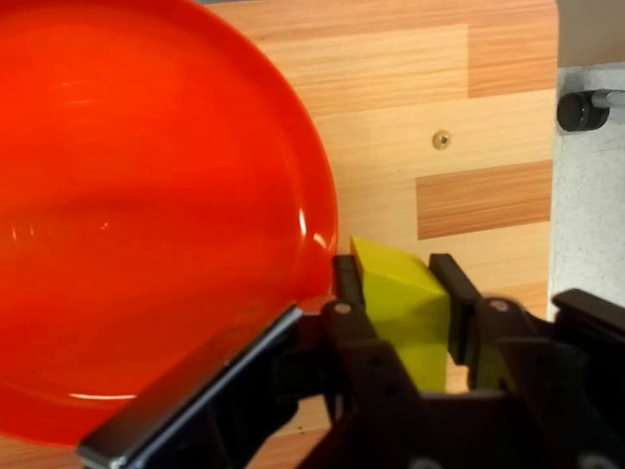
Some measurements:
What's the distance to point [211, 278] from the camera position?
Somewhere near 206 mm.
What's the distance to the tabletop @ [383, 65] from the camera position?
Somewhere near 196 mm.
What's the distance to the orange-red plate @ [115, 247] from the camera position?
Somewhere near 199 mm.
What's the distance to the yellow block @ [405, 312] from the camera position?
Somewhere near 146 mm.
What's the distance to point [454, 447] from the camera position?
Somewhere near 77 mm.
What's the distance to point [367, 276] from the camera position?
Somewhere near 146 mm.
